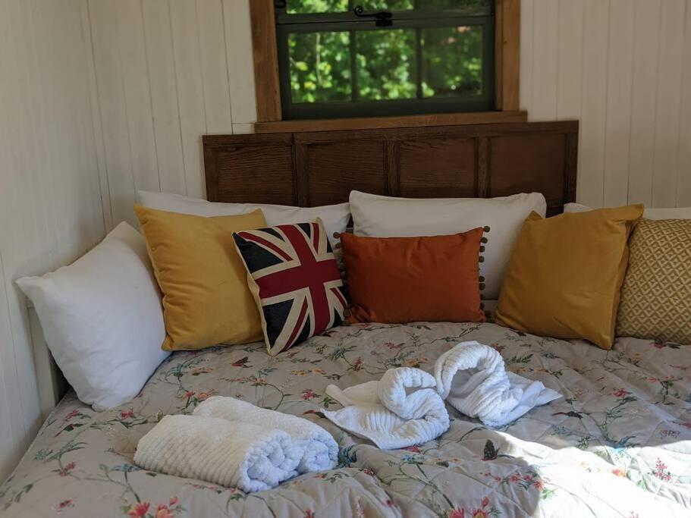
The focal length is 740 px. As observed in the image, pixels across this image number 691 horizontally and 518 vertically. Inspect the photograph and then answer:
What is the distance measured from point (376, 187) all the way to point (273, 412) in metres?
1.46

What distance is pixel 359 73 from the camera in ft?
10.2

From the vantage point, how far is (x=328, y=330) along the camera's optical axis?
99.4 inches

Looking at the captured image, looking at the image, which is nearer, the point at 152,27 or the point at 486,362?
the point at 486,362

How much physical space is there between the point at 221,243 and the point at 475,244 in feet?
2.86

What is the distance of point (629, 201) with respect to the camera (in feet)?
9.96

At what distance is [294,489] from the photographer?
1479 millimetres

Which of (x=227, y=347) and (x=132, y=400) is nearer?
(x=132, y=400)

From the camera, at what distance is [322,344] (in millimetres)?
2396

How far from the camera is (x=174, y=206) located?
2.72m

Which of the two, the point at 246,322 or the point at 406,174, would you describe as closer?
the point at 246,322

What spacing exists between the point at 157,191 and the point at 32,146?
0.88m

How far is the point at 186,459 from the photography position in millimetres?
1561

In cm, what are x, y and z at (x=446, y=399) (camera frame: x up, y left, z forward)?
(-36, -26, 193)

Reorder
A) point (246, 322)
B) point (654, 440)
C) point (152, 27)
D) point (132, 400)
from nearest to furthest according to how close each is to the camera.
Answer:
1. point (654, 440)
2. point (132, 400)
3. point (246, 322)
4. point (152, 27)

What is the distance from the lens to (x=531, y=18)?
2928 mm

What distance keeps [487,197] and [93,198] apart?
1533mm

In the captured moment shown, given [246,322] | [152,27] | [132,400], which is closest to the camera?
[132,400]

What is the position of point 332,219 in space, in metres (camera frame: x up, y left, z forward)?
(0.15, 0.05, 2.80)

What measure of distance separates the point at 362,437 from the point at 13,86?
1333mm

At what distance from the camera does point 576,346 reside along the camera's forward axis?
2.31 meters

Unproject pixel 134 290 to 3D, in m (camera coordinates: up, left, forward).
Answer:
(-0.09, 0.63, 2.21)

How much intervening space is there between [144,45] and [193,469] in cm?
195
